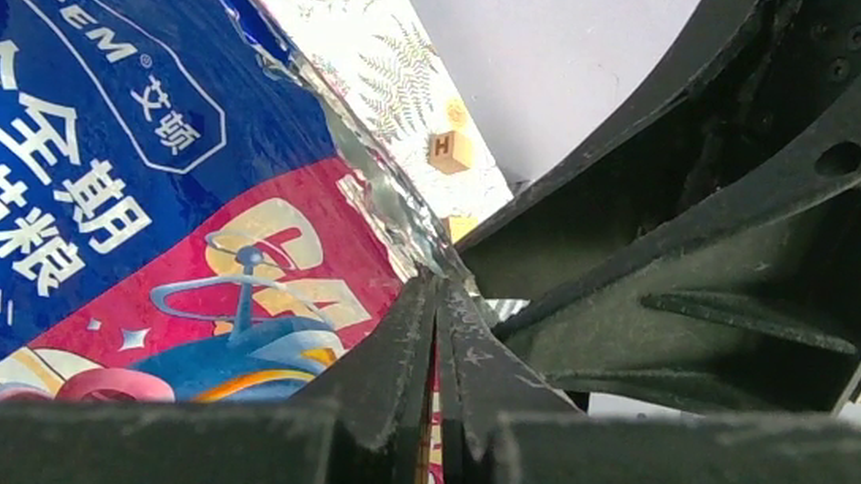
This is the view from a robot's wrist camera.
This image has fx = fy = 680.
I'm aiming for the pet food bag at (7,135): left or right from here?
left
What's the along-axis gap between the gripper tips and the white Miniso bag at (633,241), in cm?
Not visible
